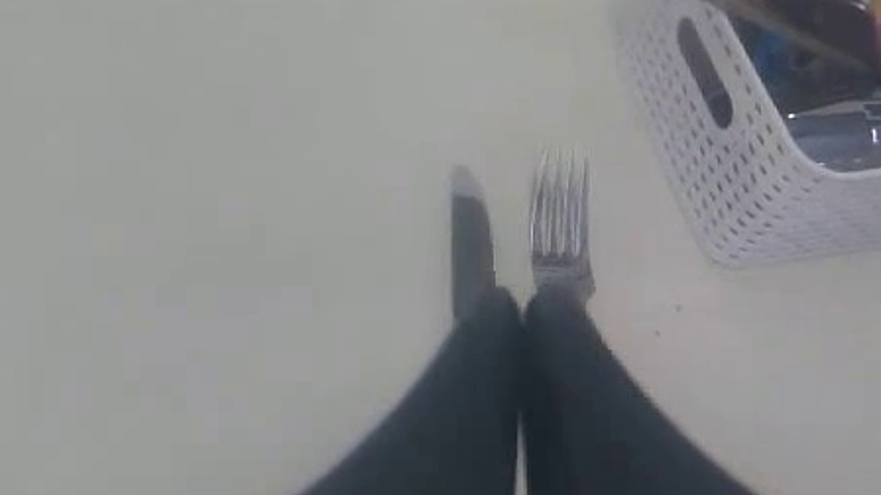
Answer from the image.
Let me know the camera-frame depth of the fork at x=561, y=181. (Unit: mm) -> 430 mm.
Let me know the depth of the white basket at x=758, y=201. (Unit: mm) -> 373 mm.
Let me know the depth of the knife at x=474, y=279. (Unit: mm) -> 386 mm.
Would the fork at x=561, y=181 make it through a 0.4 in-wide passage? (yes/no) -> No.
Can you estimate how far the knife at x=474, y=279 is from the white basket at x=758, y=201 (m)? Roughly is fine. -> 0.12 m.
